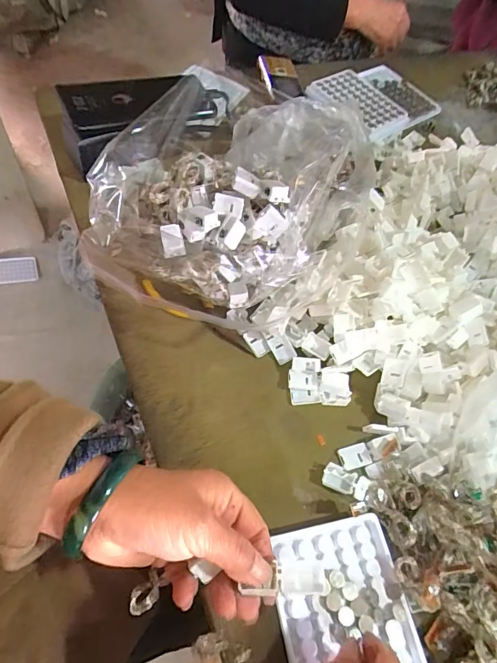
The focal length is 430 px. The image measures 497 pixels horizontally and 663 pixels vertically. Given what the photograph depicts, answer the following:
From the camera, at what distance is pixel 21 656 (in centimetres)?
29.7

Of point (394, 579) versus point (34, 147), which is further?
point (34, 147)

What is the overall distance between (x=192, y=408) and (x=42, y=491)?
15.6 cm

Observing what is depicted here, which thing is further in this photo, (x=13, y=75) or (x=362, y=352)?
(x=13, y=75)

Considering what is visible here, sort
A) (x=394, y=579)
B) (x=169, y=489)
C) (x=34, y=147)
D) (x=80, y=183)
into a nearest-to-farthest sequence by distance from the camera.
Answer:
(x=169, y=489), (x=394, y=579), (x=80, y=183), (x=34, y=147)

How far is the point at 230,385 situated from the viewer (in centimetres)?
39.1

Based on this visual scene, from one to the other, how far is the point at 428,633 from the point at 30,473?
30.0cm

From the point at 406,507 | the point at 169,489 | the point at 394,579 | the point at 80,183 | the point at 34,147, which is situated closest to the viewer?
the point at 169,489

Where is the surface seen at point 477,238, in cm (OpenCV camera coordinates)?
(25.7, -10.5, 47.8)

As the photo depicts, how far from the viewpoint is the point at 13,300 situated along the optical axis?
1150 mm

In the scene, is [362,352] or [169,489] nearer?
[169,489]

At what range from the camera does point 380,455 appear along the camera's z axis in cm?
37.3

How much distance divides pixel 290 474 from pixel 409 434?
11.2 cm

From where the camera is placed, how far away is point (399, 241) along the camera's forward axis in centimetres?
43.1

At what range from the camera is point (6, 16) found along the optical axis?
1.375 metres

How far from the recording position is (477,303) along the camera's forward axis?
38.0 cm

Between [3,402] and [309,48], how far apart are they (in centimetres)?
85.2

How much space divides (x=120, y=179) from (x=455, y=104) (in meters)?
0.593

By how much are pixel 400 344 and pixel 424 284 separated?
63mm

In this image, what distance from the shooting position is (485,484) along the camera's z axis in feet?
1.169

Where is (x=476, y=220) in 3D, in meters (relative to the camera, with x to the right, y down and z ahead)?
(0.261, -0.127, 0.486)

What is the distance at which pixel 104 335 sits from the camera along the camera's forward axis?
1.148 m

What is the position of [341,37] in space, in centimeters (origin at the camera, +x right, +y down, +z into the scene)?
(17.3, -55.0, 79.4)
